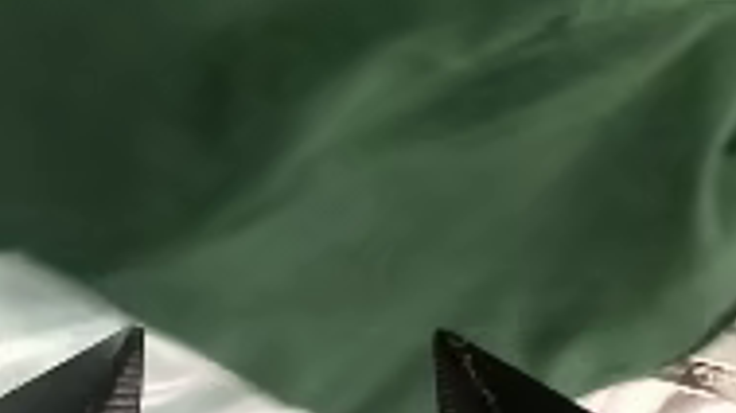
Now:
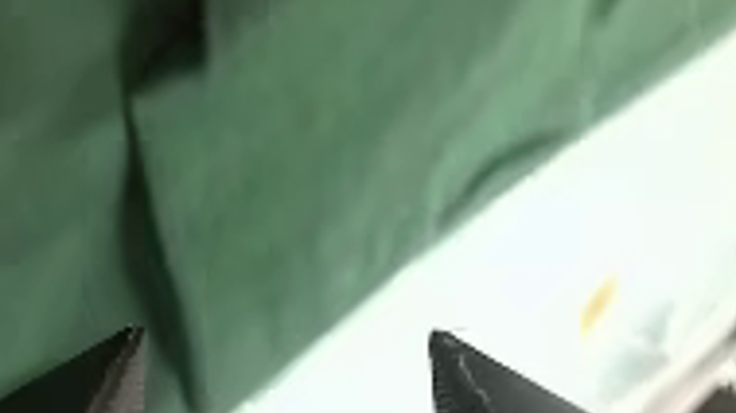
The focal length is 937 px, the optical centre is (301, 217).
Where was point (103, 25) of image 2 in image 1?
out of view
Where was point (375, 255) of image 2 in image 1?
out of view
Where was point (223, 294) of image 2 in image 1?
out of view
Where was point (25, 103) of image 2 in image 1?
out of view
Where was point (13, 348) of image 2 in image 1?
out of view
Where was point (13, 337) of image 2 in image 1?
out of view
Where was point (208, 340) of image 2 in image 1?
out of view
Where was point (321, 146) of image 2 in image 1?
out of view
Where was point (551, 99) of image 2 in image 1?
out of view
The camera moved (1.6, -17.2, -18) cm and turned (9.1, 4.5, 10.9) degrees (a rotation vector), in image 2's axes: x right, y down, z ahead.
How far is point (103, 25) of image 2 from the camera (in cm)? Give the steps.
Same point in image 1: out of view, so can't triangulate
Estimated depth ≈ 17.9 cm
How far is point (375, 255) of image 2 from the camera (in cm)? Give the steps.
Same point in image 1: out of view, so can't triangulate
Estimated depth ≈ 28.8 cm
